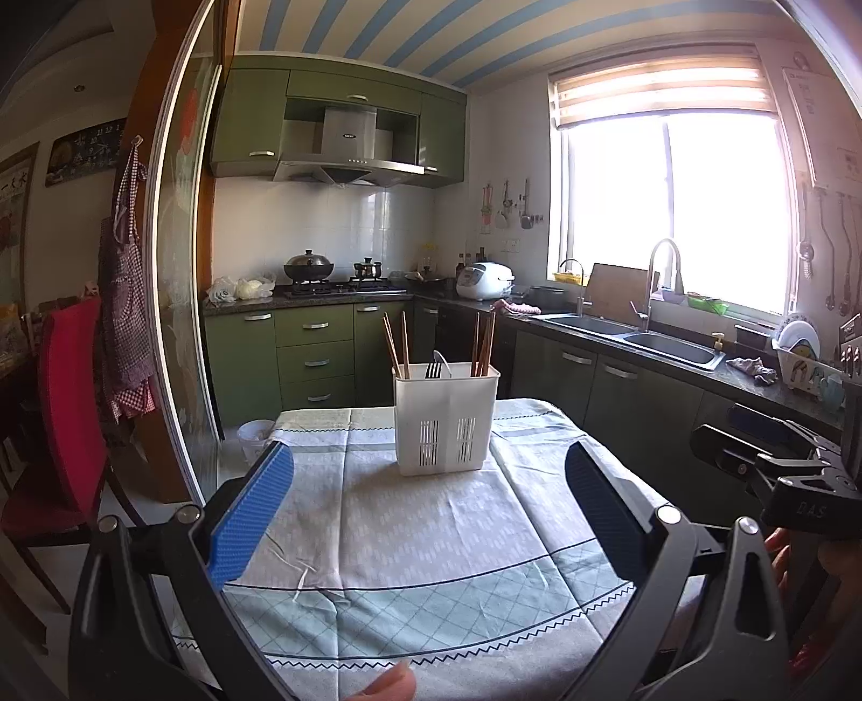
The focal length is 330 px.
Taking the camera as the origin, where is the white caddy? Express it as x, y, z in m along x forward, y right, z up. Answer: 0.454, 0.026, -0.098
